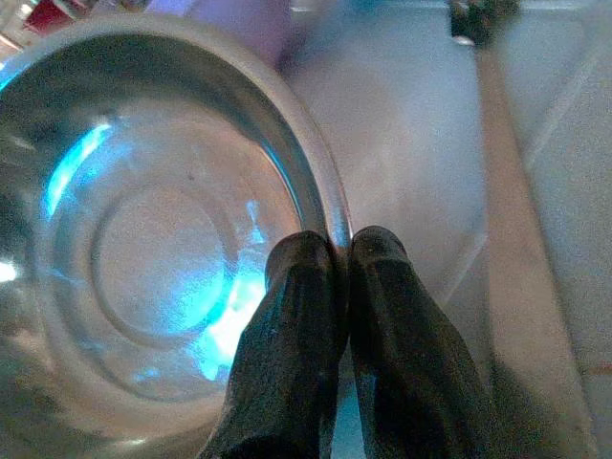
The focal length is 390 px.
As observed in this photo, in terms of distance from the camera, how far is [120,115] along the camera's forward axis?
0.134 meters

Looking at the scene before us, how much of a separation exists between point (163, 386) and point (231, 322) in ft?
0.111

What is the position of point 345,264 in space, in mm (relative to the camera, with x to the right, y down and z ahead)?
(9, 9, 87)

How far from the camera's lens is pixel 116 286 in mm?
137

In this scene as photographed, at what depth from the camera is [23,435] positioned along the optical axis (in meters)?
0.129

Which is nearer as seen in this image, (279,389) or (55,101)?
(279,389)

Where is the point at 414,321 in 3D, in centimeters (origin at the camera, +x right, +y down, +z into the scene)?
(1.8, 1.6, 6.3)

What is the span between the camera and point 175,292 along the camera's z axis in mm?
130

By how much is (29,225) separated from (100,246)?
2.9 cm

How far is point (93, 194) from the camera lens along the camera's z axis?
142 mm

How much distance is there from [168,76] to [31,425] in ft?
0.411

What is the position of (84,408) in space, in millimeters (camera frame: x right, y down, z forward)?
(-76, 65, 134)

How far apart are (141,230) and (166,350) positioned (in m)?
0.042

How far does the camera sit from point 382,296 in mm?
67

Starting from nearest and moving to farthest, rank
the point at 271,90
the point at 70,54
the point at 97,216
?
1. the point at 271,90
2. the point at 70,54
3. the point at 97,216

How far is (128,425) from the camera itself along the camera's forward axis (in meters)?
0.131

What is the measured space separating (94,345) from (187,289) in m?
0.043

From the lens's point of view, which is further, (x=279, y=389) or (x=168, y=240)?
(x=168, y=240)

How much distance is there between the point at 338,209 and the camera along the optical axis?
87 millimetres

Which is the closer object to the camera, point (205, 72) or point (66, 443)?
point (205, 72)

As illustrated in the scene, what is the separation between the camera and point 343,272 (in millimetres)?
87

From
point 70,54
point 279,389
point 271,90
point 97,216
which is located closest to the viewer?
point 279,389

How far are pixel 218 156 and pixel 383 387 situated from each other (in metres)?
0.093
